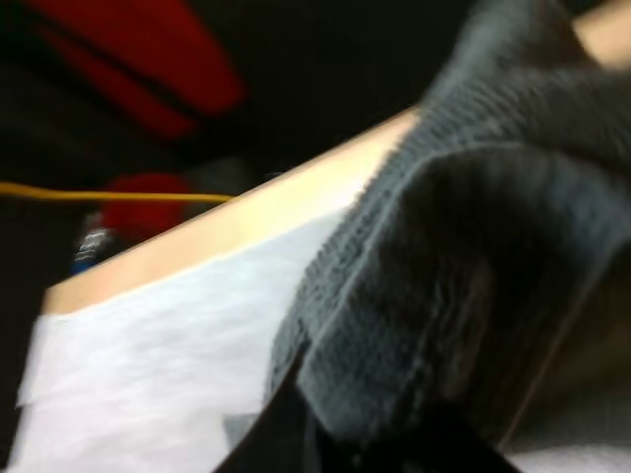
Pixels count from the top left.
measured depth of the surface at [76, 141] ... 1341 millimeters
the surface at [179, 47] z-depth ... 1214 millimeters
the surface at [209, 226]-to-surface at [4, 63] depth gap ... 618 millimeters
